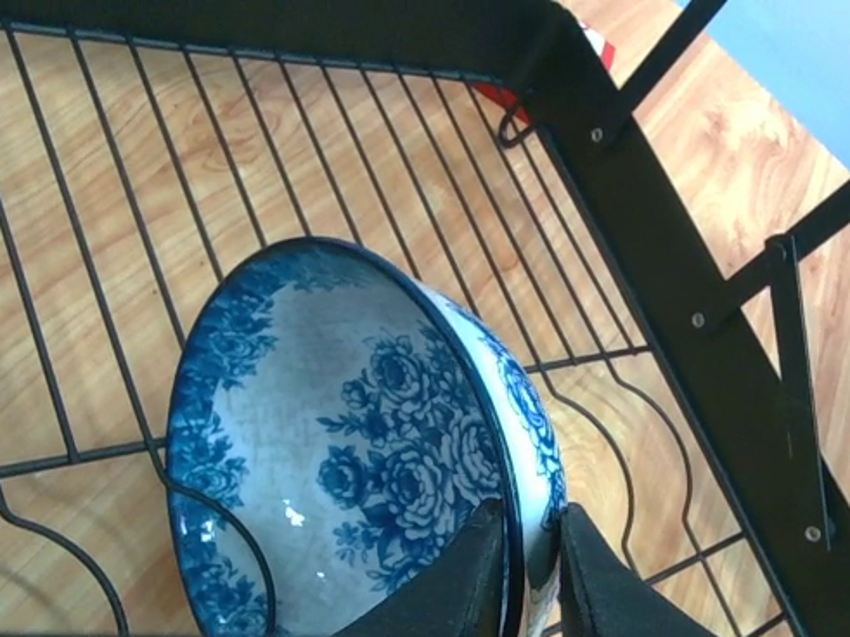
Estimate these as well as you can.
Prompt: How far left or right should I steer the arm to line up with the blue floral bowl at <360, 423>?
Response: Approximately 4.3 cm left.

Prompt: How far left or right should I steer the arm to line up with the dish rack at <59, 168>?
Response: Approximately 15.7 cm left.

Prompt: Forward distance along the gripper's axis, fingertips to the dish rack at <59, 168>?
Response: Approx. 13.4 cm.

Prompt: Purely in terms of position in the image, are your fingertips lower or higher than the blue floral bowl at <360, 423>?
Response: In the image, the fingertips appear lower than the blue floral bowl at <360, 423>.

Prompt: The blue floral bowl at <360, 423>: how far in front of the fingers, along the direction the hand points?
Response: About 3.5 cm.

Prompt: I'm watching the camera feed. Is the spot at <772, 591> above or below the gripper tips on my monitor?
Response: The spot at <772, 591> appears below the gripper tips in the picture.

